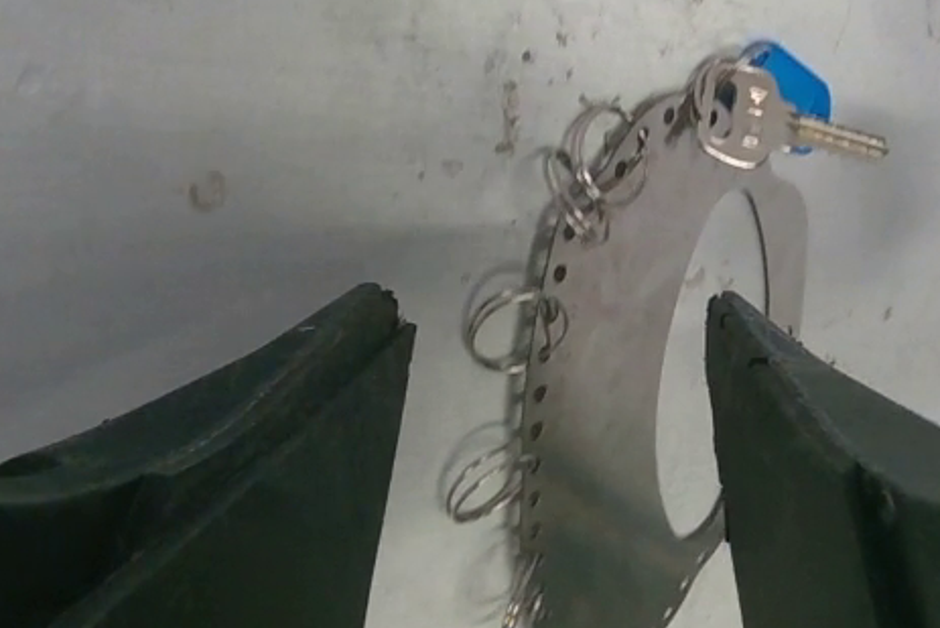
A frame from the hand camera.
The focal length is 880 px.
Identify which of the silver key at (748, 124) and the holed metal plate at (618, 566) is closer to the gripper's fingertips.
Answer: The silver key
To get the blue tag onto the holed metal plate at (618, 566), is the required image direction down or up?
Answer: Down
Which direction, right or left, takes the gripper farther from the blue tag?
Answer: Left
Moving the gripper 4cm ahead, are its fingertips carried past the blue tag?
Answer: Nope
